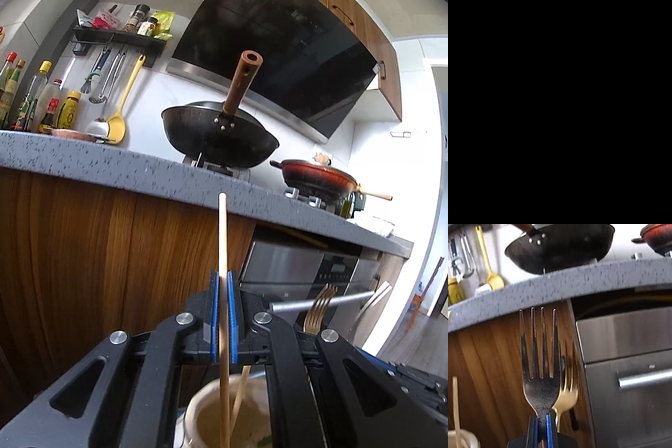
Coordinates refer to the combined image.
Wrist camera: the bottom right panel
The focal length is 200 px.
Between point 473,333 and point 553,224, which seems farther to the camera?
point 553,224

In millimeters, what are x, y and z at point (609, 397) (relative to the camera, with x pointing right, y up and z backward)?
(93, -112, -349)

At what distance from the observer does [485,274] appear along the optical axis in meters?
0.851

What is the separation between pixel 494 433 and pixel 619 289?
1.243 ft

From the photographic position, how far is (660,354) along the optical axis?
0.326 m

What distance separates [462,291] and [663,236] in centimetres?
86.8

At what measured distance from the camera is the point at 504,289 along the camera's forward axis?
297 mm

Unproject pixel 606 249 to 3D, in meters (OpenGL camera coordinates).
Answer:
(0.145, 0.271, -0.563)

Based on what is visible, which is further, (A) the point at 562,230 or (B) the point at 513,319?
(A) the point at 562,230

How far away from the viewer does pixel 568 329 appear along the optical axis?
331 mm

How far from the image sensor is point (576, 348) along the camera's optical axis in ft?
1.104

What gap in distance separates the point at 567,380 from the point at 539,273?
0.493m

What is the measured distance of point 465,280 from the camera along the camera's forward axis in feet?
2.815

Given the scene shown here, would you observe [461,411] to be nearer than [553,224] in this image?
Yes

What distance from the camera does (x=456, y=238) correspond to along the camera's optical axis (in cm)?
79.6

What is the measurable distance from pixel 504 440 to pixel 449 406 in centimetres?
14.8

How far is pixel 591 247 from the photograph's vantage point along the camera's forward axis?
1.712 ft
